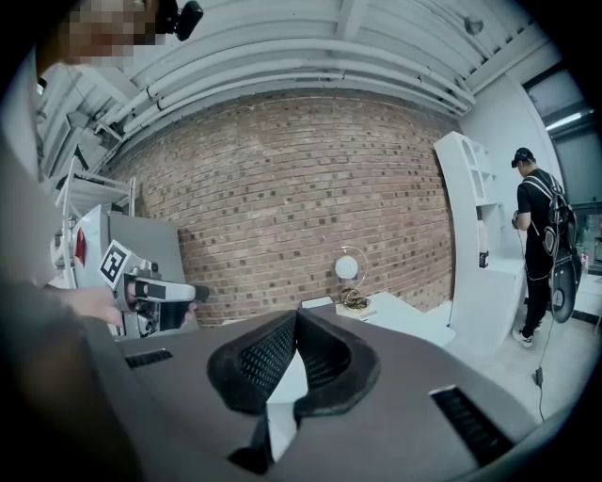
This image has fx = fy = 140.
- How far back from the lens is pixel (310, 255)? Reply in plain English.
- Roughly 923 mm from the viewpoint.
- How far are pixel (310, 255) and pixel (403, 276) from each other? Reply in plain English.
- ~778 mm
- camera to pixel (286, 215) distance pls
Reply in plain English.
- Its depth is about 913 mm.
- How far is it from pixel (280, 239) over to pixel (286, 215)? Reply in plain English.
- Best guess: 164 mm.
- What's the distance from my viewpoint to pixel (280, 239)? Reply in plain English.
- Approximately 913 mm.
